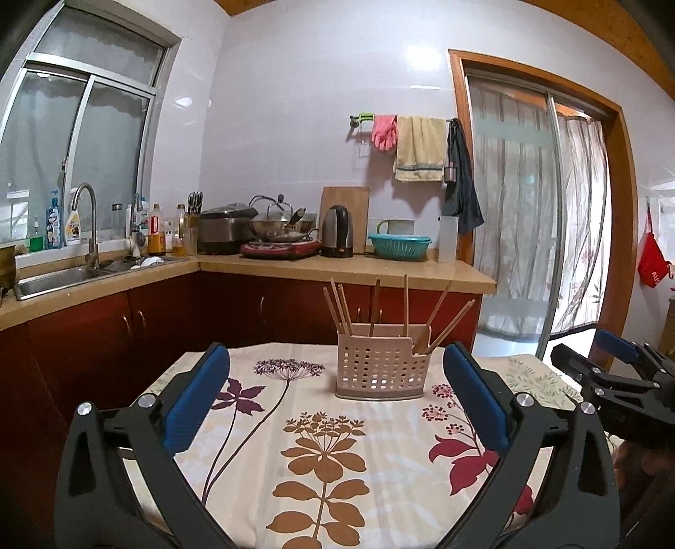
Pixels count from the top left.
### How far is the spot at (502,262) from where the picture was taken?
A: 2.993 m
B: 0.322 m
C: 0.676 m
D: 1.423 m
D: 1.423 m

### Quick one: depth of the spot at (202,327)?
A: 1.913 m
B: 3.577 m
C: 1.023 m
C: 1.023 m

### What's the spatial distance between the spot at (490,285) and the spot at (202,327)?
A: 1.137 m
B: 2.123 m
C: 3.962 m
A: 1.137 m

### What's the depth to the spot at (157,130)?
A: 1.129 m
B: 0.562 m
A: 1.129 m

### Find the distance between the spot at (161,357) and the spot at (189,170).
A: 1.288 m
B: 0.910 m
A: 1.288 m

